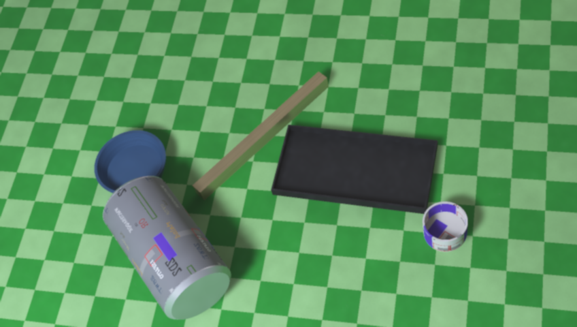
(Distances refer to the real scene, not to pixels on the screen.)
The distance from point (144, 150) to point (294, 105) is 156 mm.
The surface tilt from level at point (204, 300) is 90°.
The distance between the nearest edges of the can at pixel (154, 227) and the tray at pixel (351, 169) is 79 mm.
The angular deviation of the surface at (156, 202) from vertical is 64°.
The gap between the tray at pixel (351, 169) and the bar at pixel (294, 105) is 6 mm.
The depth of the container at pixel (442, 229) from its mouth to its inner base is 17 mm.
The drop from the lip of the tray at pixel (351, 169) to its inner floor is 8 mm.
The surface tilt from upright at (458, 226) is 90°.
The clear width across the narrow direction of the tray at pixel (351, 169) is 70 mm.
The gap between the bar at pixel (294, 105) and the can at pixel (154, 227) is 23 mm.
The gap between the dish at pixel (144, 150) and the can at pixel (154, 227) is 12 mm.
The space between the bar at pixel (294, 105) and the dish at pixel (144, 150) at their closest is 34 mm.
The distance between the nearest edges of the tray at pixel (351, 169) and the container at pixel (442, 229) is 5 mm.
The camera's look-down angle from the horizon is 58°.
